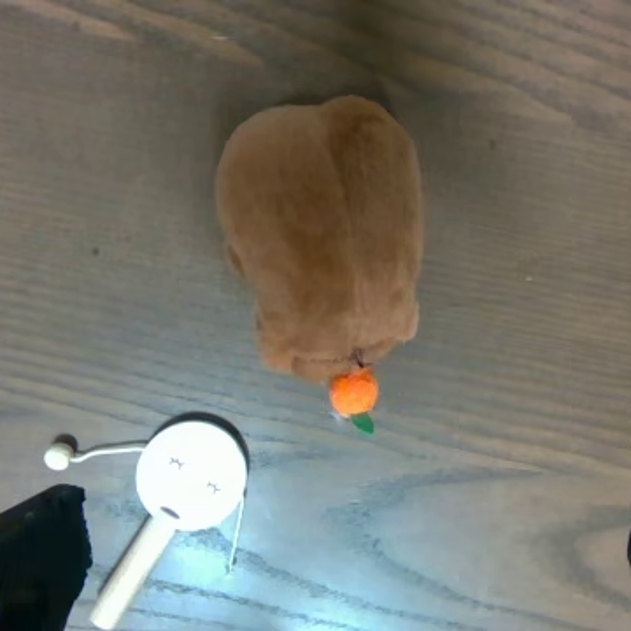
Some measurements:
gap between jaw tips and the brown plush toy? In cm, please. 12.9 cm
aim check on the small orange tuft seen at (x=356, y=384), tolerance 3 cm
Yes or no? no
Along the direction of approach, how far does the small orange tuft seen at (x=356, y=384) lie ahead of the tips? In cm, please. 12.7 cm
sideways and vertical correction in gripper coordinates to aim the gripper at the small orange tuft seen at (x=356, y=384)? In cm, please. right: 0.2 cm; down: 5.6 cm
